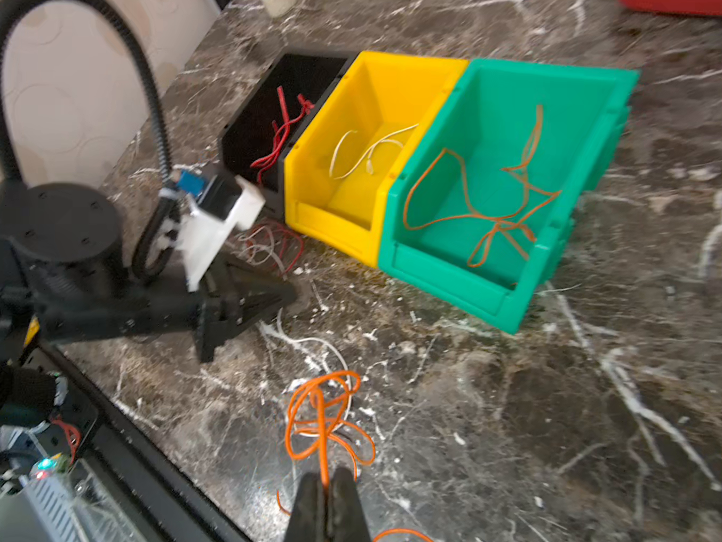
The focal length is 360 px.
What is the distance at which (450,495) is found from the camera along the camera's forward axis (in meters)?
0.257

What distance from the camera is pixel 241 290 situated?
313 mm

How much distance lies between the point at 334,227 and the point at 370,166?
106 mm

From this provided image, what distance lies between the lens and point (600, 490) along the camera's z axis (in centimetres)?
23.6

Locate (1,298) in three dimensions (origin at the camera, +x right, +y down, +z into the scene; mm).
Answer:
(-226, 16, 204)

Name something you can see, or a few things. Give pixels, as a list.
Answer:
- orange cable [318, 412]

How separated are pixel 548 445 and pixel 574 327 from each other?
0.083m

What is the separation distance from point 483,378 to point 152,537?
325 millimetres

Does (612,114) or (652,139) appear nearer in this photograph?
(612,114)

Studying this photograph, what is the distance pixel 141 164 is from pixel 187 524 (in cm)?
54.4

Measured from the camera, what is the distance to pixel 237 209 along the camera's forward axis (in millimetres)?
271

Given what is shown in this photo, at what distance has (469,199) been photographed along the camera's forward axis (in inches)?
13.92

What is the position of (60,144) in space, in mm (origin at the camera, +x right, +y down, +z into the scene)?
(-547, -214, 608)

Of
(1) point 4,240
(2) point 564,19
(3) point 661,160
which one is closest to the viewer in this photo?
(1) point 4,240

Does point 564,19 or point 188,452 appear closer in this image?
point 188,452

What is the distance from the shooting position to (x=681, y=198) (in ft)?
0.985

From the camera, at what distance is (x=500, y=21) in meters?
0.454

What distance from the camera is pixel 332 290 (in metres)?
0.364
